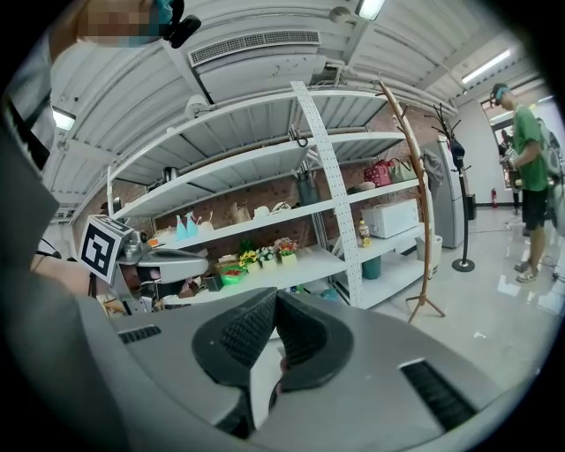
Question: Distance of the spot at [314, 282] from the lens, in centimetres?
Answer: Approx. 142.8 cm

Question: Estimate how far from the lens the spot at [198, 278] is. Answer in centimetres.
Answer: Approx. 95.7 cm

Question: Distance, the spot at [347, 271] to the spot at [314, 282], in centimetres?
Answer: Approx. 68.4 cm

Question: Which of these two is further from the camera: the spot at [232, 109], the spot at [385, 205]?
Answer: The spot at [385, 205]

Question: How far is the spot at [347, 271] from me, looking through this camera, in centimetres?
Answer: Approx. 83.1 cm

